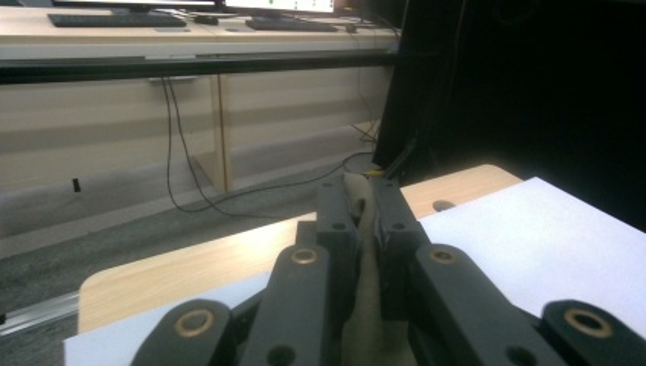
- Hey, which is nearer the camera, the surface at (69, 57) or the khaki cloth at (366, 304)?
A) the surface at (69, 57) B) the khaki cloth at (366, 304)
- B
- From the camera's point of view, is the surface at (473, 84) more than 100 in away?
A) No B) Yes
- A
- Can you tell if the surface at (502, 99) is closer to the camera than the surface at (540, 205)?
A) Yes B) No
- B
- The surface at (451, 32) is less than 110 in from camera, true?
A) No B) Yes
- B
- What distance is there between the khaki cloth at (366, 304) and the surface at (540, 205)?
A) 25 in B) 43 in
- A
